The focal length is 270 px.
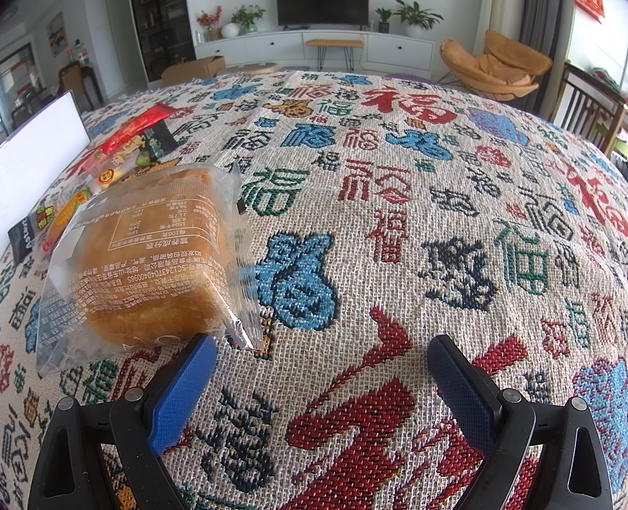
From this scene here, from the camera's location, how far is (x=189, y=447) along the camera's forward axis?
0.083 meters

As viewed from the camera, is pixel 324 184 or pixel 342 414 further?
pixel 324 184

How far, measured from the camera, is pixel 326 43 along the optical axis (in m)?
1.839

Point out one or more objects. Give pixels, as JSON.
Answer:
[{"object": "television", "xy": [321, 3]}]

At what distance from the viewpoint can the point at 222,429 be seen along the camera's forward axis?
0.293ft

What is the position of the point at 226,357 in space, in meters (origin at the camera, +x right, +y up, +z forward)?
(-0.038, -0.045, 0.109)

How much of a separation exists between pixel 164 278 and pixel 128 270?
14mm

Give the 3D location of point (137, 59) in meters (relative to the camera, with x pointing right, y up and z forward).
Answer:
(-2.455, 2.730, 2.447)

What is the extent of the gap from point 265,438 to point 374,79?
1.461ft

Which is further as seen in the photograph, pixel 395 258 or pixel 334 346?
pixel 395 258

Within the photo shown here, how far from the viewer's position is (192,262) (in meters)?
0.082

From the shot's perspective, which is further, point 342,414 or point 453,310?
point 453,310

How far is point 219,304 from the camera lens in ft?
0.297

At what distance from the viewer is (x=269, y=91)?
12.45 inches

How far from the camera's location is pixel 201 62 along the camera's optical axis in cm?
197.9

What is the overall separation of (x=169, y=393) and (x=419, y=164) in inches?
8.30

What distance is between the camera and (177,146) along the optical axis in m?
0.230

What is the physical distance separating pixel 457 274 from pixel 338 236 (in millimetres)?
68
